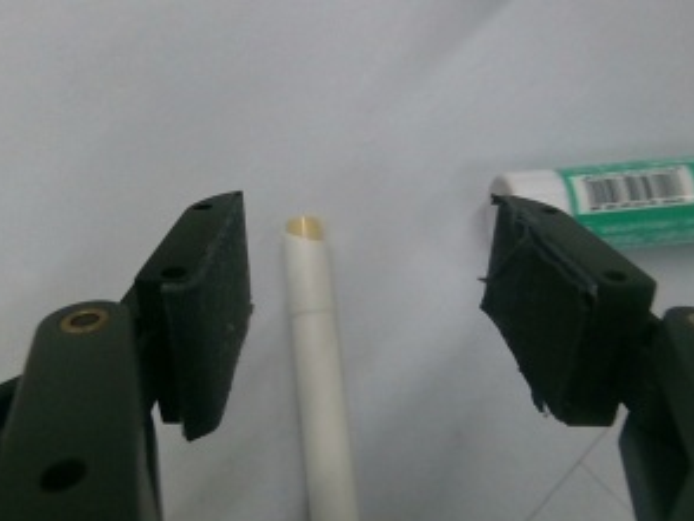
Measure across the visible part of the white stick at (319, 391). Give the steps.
Physical span ≈ 1.2 cm
Opposite edges: (298, 394), (343, 388)
Span in pixels = √((343 - 298)² + (394 - 388)²) = 45 px
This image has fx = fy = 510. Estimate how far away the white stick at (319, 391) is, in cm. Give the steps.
Depth = focal length × physical span / span in pixels = 510 × 1.2 / 45 = 13.6 cm
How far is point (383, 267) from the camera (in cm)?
15.5
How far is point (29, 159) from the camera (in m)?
0.159
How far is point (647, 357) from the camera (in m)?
0.078
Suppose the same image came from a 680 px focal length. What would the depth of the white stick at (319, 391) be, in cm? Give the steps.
Depth = focal length × physical span / span in pixels = 680 × 1.2 / 45 = 18.1 cm
